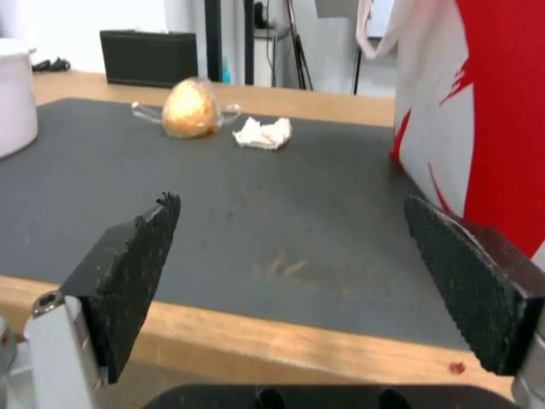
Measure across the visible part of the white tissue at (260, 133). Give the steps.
Actual size ≈ 9.1 cm
Opposite edges: (233, 133), (290, 134)
Size in pixels = √((290 − 233)² + (134 − 133)²) = 57 px
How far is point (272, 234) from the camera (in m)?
0.260
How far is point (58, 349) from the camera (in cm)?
6.1
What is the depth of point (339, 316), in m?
0.195
